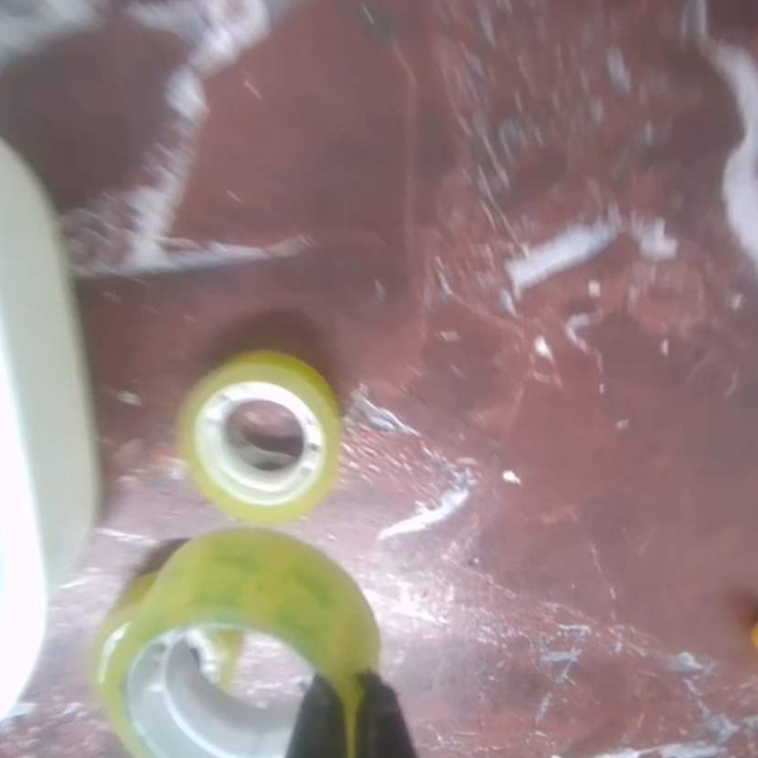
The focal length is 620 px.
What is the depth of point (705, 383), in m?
0.193
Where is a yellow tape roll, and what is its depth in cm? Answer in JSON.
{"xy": [263, 488], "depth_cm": 18.8}
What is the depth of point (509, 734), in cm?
21.7
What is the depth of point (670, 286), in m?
0.188
